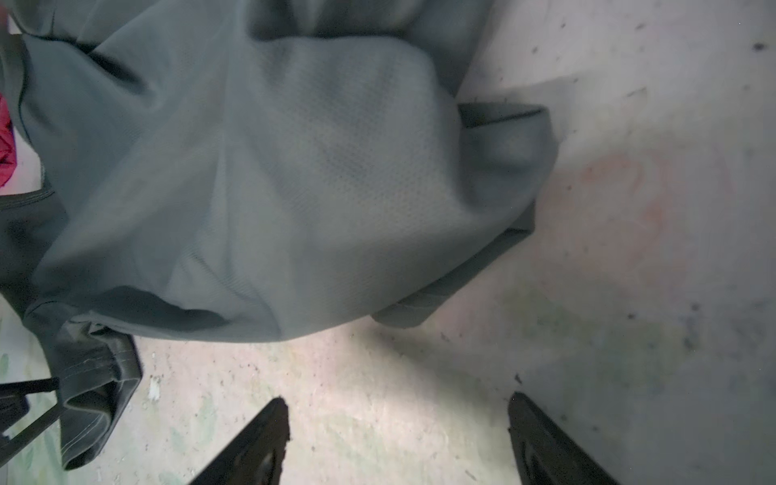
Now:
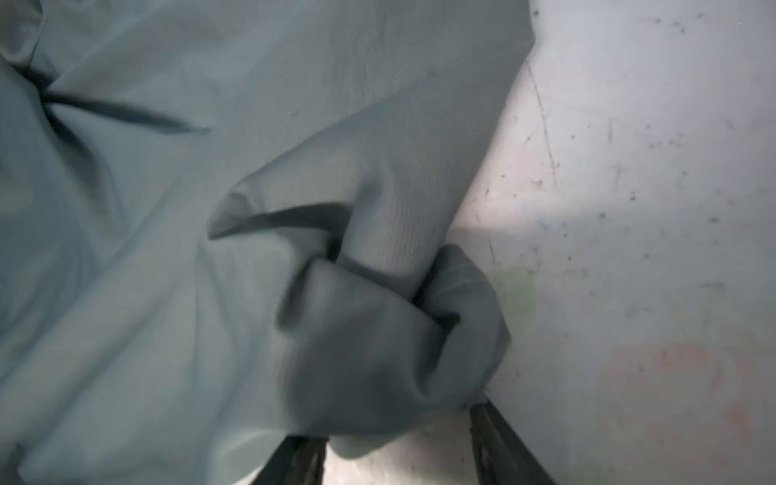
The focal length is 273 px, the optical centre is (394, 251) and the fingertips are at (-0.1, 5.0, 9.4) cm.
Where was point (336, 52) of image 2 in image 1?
out of view
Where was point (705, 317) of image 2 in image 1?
[629, 124]
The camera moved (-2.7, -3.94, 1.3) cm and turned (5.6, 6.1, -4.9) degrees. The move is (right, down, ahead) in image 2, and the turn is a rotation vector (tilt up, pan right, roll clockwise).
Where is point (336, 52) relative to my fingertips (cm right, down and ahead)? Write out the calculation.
Same point in image 1: out of view, so can't triangulate
Depth ≈ 11.7 cm
Right of the camera ≈ -2.5 cm
Down from the camera ≈ -8.0 cm
Offset = (right, down, depth) − fingertips = (-2.5, -8.0, 11.7) − (-0.1, 5.0, 9.4) = (-2.4, -13.0, 2.3) cm
Between the fingers? no
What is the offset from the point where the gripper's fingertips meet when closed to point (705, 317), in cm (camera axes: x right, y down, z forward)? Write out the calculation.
Same point in image 1: (629, 124)
Lens distortion: small, but non-square pixels can throw off triangulation
Depth ≈ 8.0 cm
Right of the camera = (x − centre x) × depth ÷ focal length = (705 − 394) × 8.0 ÷ 273 = 9.1 cm
Down from the camera = (y − centre y) × depth ÷ focal length = (317 − 251) × 8.0 ÷ 273 = 1.9 cm
Offset = (right, down, depth) − fingertips = (9.1, 1.9, 8.0) − (-0.1, 5.0, 9.4) = (9.2, -3.1, -1.4) cm
Between the fingers? no
